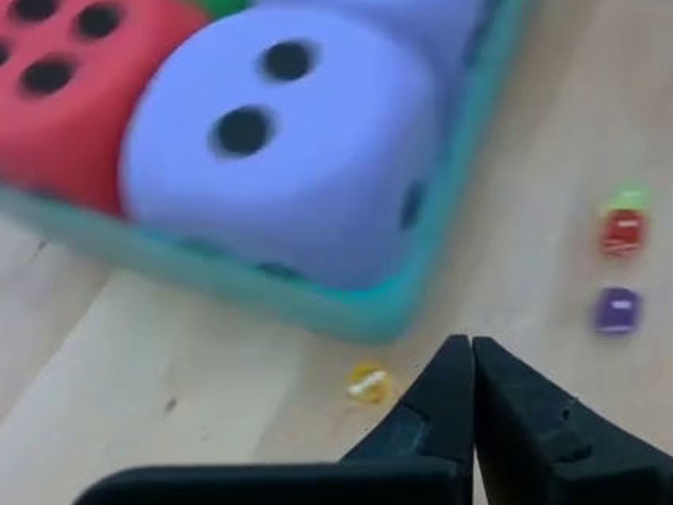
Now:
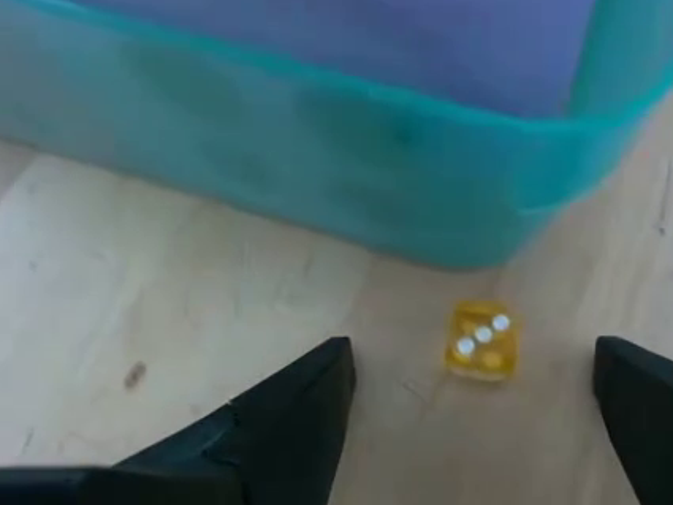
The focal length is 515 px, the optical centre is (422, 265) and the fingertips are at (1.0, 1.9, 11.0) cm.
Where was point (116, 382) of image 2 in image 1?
[160, 409]
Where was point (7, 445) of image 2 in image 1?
[93, 452]
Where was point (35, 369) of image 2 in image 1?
[109, 408]
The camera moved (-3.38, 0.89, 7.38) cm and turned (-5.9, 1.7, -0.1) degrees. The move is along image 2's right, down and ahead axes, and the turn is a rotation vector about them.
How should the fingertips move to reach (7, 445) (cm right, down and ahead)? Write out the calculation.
Match in image 1: (93, 452)
Lens distortion: small
Without the rotation = (93, 452) rotated by (5.9, -1.7, 0.1) degrees = (82, 396)
Disparity in x = 82 − 7 = 75 px
Pixels from centre = 82 − 422 = -340 px
Depth = (focal length × move right − pixels from centre × move ahead) ÷ disparity = (515 × (-3.38) − (-340) × 7.38) ÷ 75 = (-1740.7 − (-2509.2)) ÷ 75 = 768.5 ÷ 75 = 10.2 cm
Right of the camera = (x − centre x) × depth ÷ focal length = (7 − 422) × 10.2 ÷ 515 = -8.2 cm
Down from the camera = (y − centre y) × depth ÷ focal length = (445 − 265) × 10.2 ÷ 515 = 3.6 cm
Offset = (right, down, depth) − fingertips = (-8.2, 3.6, 10.2) − (1.0, 1.9, 11.0) = (-9.2, 1.7, -0.8) cm
Between the fingers? no
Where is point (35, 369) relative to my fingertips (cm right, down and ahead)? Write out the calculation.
Match in image 1: (109, 408)
Lens distortion: small
Without the rotation = (109, 408) rotated by (5.9, -1.7, 0.1) degrees = (95, 354)
Disparity in x = 95 − 35 = 60 px
Pixels from centre = 95 − 422 = -327 px
Depth = (focal length × move right − pixels from centre × move ahead) ÷ disparity = (515 × (-3.38) − (-327) × 7.38) ÷ 60 = (-1740.7 − (-2413.26)) ÷ 60 = 672.56 ÷ 60 = 11.2 cm
Right of the camera = (x − centre x) × depth ÷ focal length = (35 − 422) × 11.2 ÷ 515 = -8.4 cm
Down from the camera = (y − centre y) × depth ÷ focal length = (369 − 265) × 11.2 ÷ 515 = 2.3 cm
Offset = (right, down, depth) − fingertips = (-8.4, 2.3, 11.2) − (1.0, 1.9, 11.0) = (-9.4, 0.4, 0.2) cm
Between the fingers? no
